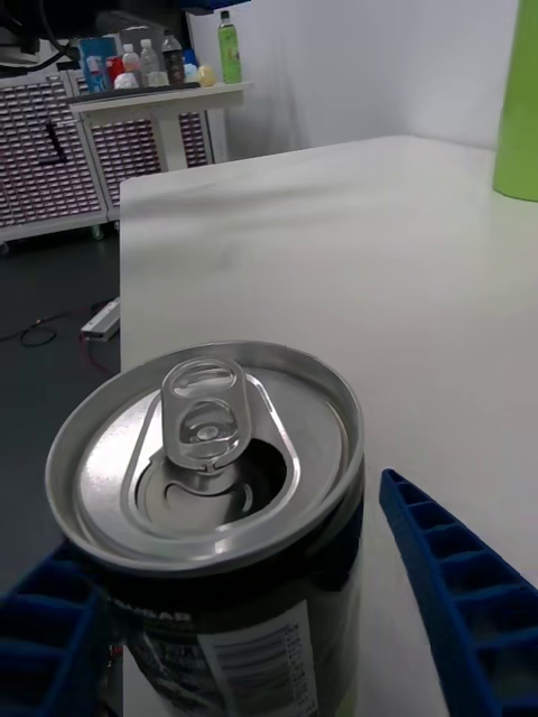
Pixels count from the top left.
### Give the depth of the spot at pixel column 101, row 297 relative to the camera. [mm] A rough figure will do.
2489 millimetres

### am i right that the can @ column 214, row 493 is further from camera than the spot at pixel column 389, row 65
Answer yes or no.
no

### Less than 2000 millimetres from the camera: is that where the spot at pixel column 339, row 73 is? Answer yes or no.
yes

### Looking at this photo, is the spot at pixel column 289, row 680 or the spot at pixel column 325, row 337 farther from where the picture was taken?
the spot at pixel column 325, row 337

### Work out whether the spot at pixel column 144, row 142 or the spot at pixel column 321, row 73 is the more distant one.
the spot at pixel column 144, row 142

